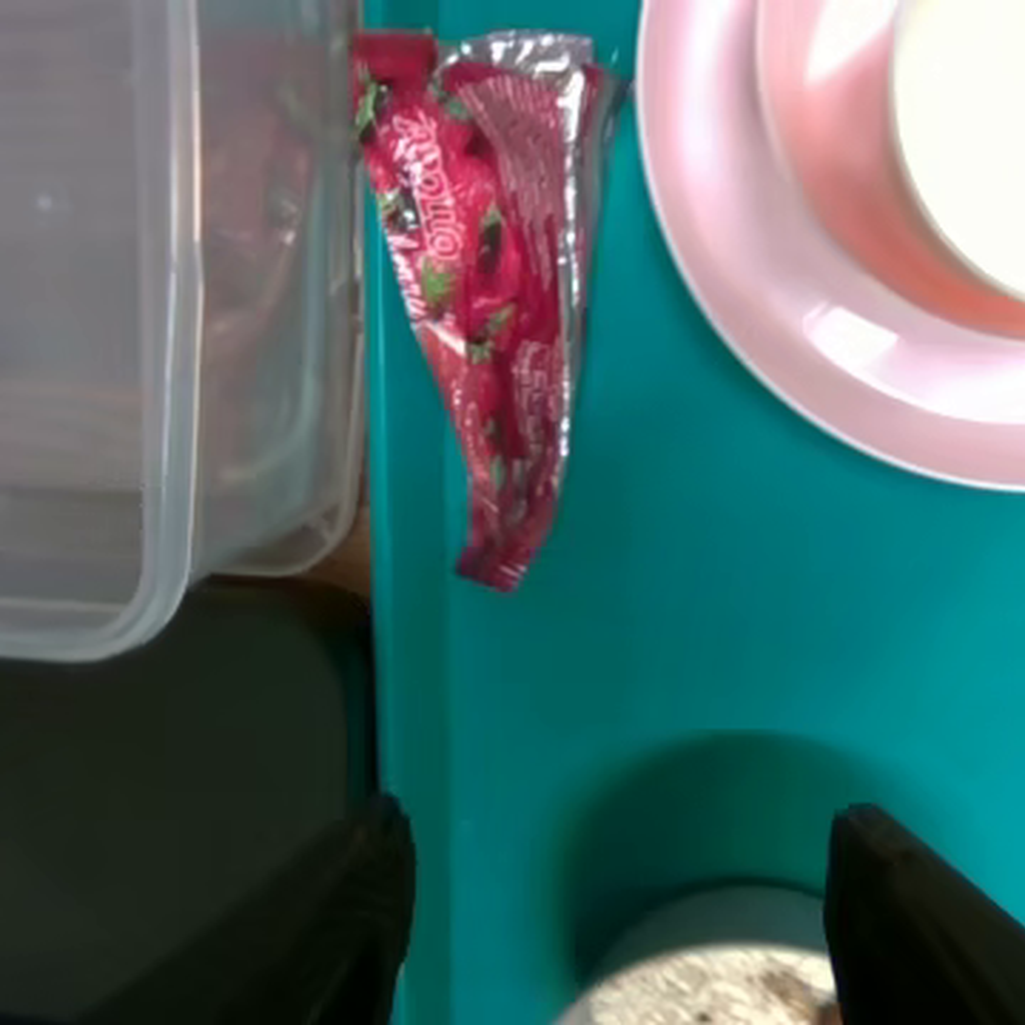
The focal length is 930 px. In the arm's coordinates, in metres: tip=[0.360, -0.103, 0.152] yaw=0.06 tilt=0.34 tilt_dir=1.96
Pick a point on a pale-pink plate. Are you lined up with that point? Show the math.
Pale-pink plate: at (992, 411)
Where the gripper would land: (686, 567)
Gap right in the image: about 0.072 m
Gap up in the image: about 0.043 m
Image right, in the arm's axes = (cos(yaw), sin(yaw)) = (cos(0.06), sin(0.06)) = (0.998, 0.060)
Image up, in the arm's axes = (-sin(yaw), cos(yaw)) = (-0.060, 0.998)
Move = gap right * image right + gap up * image up = 0.072 * (0.998, 0.060) + 0.043 * (-0.060, 0.998) = (0.069, 0.047) m
Target = tip + move = (0.360, -0.103) + (0.069, 0.047) = (0.429, -0.056) m
Distance to move = sqrt(0.069^2 + 0.047^2) = 0.083 m
Lined up (within 0.02 m)? 0.083 >= 0.02, so no
